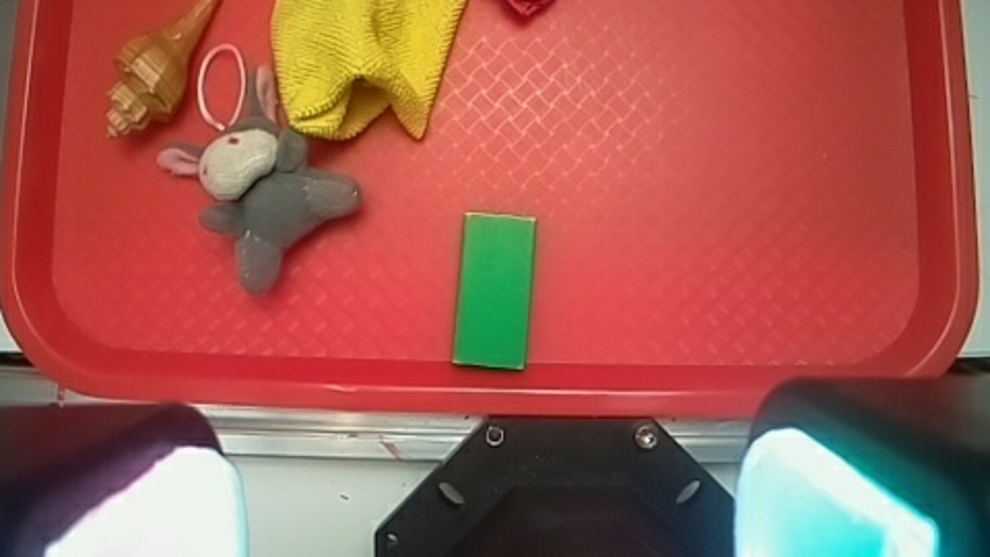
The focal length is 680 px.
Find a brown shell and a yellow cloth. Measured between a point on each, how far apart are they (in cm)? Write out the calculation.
Brown shell: pixel (159, 67), depth: about 28.0 cm
Yellow cloth: pixel (359, 36), depth: about 25.6 cm
Gap across the image: about 8.8 cm
Depth gap = 28.0 - 25.6 = 2.4 cm
Total distance = sqrt(gap across the image^2 + depth gap^2) = sqrt(8.8^2 + 2.4^2) = 9.1 cm
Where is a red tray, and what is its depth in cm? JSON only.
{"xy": [916, 89], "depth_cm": 28.9}
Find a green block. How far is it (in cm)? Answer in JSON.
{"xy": [493, 289], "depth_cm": 27.7}
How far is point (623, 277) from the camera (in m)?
0.286
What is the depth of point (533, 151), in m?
0.292
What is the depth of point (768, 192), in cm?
28.8
